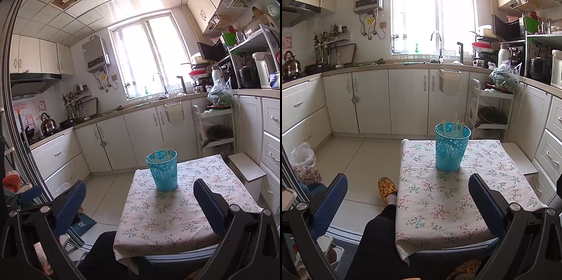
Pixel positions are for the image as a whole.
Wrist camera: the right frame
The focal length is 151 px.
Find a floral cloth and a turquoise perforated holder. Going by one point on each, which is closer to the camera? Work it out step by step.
Floral cloth: at (457, 200), depth ≈ 41.9 cm
Turquoise perforated holder: at (452, 148), depth ≈ 48.6 cm
Compare the depths: 41.9 < 48.6
Answer: floral cloth
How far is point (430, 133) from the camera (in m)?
1.514
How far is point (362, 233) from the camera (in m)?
0.681
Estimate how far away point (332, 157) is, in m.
1.315
